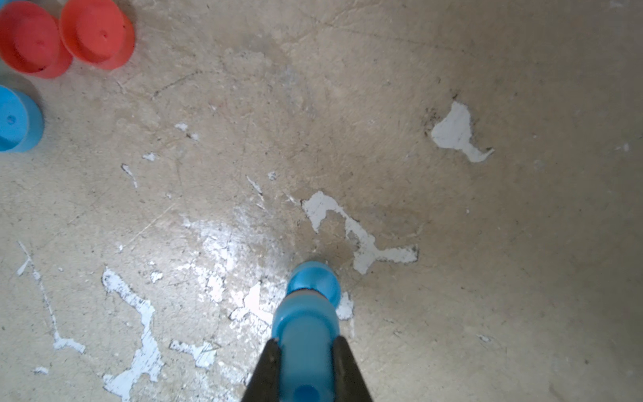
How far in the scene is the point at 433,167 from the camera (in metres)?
0.133

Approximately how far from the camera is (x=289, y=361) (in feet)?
0.261

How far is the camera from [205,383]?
13.6 cm

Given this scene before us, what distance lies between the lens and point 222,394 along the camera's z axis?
0.137m

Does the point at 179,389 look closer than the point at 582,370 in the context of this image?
Yes

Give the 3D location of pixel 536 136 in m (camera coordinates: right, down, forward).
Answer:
(0.103, -0.029, 0.137)

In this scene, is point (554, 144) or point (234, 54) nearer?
point (234, 54)

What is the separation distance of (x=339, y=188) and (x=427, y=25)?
79mm

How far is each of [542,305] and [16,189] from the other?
265 millimetres

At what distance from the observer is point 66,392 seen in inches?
5.06

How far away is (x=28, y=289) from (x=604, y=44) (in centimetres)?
29.5

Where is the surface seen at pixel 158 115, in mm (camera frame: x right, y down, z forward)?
(-74, -36, 116)

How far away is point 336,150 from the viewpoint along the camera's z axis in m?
0.127

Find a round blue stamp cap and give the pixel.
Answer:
[314, 284]

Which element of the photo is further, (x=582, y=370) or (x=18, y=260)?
(x=582, y=370)

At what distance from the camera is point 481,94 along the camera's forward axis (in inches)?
5.17

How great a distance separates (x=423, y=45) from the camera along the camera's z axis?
125 millimetres

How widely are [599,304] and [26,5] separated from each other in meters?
0.300
